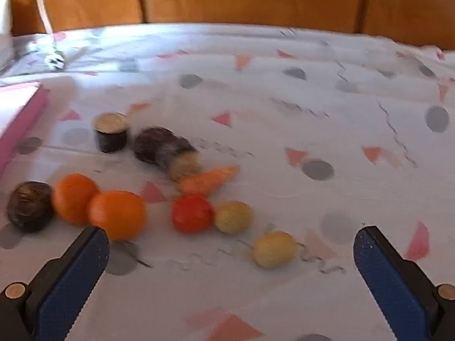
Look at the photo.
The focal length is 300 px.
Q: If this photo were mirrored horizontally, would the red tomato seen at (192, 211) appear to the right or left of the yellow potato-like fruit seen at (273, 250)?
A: Right.
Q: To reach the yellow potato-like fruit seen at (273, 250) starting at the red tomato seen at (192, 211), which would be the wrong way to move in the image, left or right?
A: Left.
